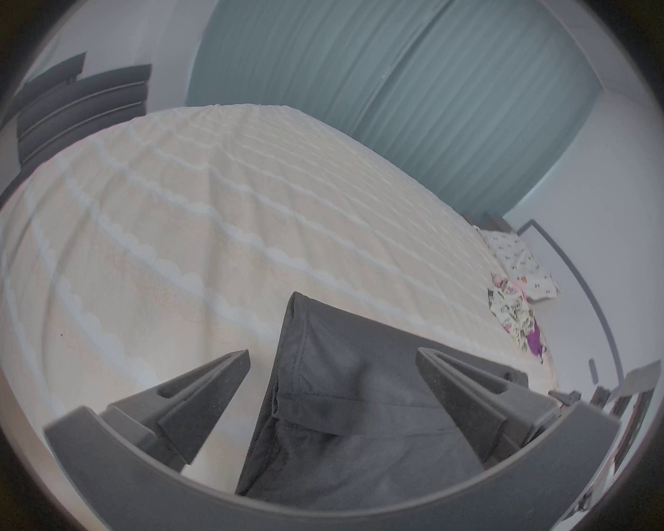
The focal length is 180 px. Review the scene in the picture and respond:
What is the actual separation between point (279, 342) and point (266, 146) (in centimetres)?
40.8

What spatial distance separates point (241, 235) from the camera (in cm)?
17.5

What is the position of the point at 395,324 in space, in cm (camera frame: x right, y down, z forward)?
(7.7, 7.2, 20.4)

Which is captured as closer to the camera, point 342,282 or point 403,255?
point 342,282

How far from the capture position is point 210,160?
0.733 ft

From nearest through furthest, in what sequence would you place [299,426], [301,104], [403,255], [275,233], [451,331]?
[299,426]
[275,233]
[451,331]
[403,255]
[301,104]

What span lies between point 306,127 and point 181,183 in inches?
26.66

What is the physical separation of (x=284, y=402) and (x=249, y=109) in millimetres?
838

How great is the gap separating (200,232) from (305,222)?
0.131 meters

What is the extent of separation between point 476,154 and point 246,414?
1.881 meters

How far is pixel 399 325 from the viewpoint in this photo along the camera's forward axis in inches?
8.16

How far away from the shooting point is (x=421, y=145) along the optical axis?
1.158 m

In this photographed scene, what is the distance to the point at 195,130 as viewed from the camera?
0.264 m

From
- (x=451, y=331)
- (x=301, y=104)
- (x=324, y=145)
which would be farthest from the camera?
(x=301, y=104)

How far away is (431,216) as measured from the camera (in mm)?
612

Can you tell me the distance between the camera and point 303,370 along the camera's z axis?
0.121 meters

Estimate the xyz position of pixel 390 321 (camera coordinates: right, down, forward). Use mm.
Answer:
(71, 67, 204)

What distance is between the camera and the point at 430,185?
136.6 cm

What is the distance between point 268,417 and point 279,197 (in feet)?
0.832

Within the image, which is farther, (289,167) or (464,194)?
(464,194)

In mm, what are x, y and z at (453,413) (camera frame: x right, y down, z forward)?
(50, 60, 51)

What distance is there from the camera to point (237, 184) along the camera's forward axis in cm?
21.9

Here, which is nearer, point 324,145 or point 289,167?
point 289,167
